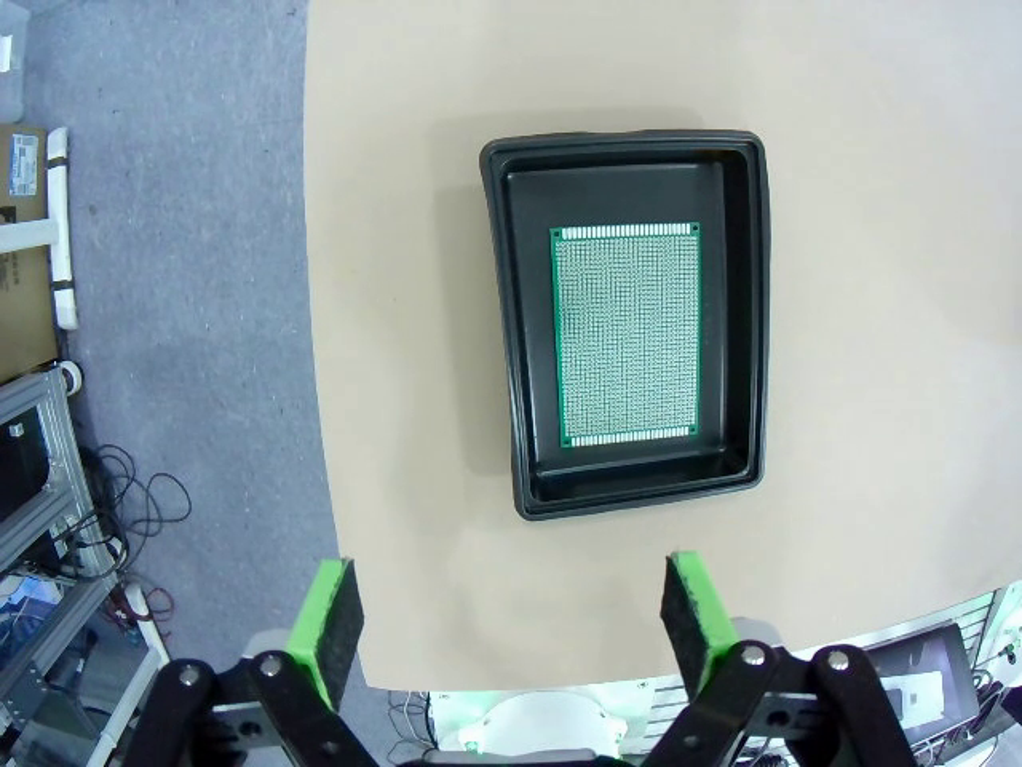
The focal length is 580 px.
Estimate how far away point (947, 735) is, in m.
0.513
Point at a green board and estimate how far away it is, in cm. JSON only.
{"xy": [626, 278], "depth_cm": 29.1}
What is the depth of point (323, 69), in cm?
25.0
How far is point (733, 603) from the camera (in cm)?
36.5
